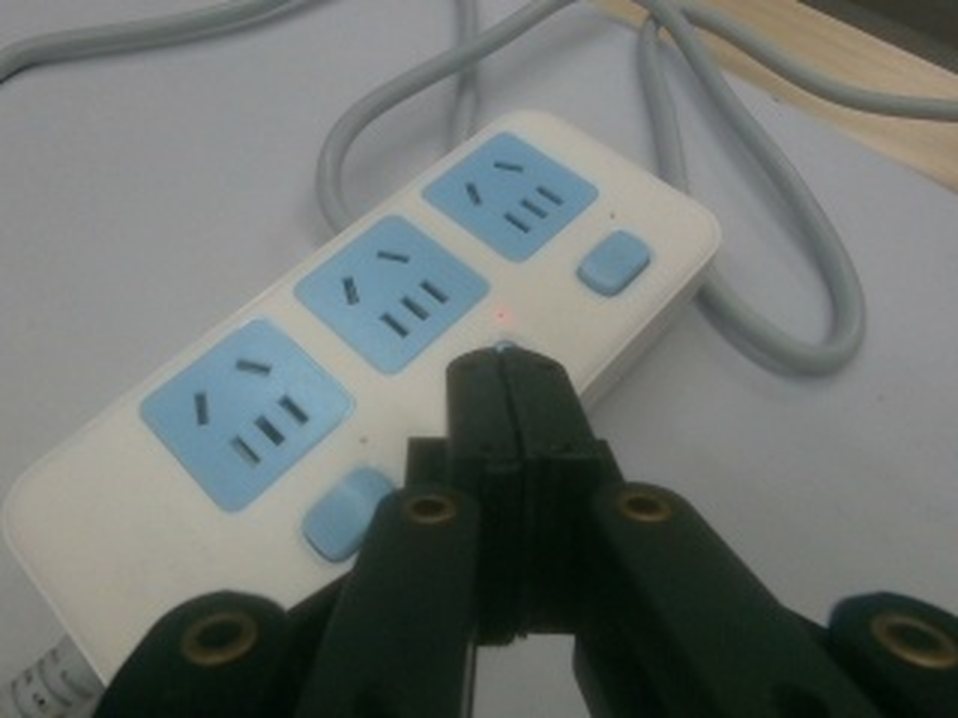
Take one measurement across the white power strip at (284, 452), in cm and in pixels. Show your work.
True size ~ 16.4 cm
Edges: (61, 616), (655, 181)
Size in pixels = sqrt((655 - 61)**2 + (616 - 181)**2) = 736 px
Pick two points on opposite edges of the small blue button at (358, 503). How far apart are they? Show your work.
True size ~ 1.8 cm
Edges: (315, 548), (384, 478)
Size in pixels = sqrt((384 - 315)**2 + (548 - 478)**2) = 98 px
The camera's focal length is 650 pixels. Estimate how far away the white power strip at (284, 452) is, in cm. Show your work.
Depth = focal length * true size / size in pixels = 650 * 16.4 / 736 = 14.5 cm
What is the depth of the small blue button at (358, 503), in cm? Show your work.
Depth = focal length * true size / size in pixels = 650 * 1.8 / 98 = 11.9 cm
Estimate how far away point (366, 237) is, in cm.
15.9
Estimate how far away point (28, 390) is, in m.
0.172
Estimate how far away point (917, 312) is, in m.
0.186
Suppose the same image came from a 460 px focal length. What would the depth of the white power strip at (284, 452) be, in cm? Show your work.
Depth = focal length * true size / size in pixels = 460 * 16.4 / 736 = 10.2 cm
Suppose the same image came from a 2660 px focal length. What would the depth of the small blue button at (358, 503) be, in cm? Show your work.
Depth = focal length * true size / size in pixels = 2660 * 1.8 / 98 = 48.9 cm
